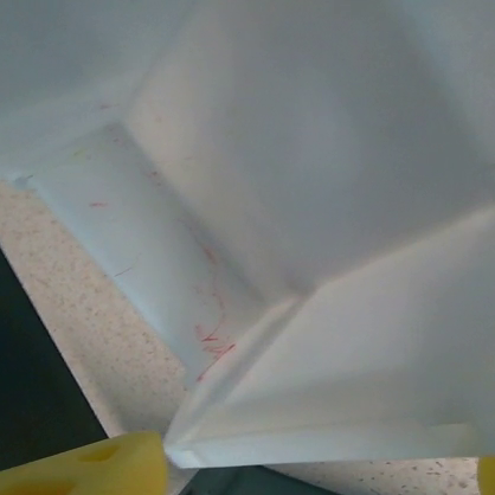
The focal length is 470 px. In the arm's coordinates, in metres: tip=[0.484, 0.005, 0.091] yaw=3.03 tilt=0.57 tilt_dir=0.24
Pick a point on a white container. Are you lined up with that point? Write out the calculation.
White container: pixel (372, 205)
Going straight down, the gripper lands at: (447, 261)
Gap right in the image ≈ -0.027 m
Gap up in the image ≈ 0.013 m
Image right, in the arm's axes = (cos(yaw), sin(yaw)) = (cos(3.03), sin(3.03)) = (-0.994, 0.111)
Image up, in the arm's axes = (-sin(yaw), cos(yaw)) = (-0.111, -0.994)
Move = gap right · image right + gap up · image up = -0.027 · (-0.994, 0.111) + 0.013 · (-0.111, -0.994) = (0.025, -0.016) m
Target = tip + move = (0.484, 0.005) + (0.025, -0.016) = (0.509, -0.011) m
Distance to move = √(0.025² + (-0.016)²) = 0.030 m
Lined up (within 0.02 m)? 0.030 ≥ 0.02, so no
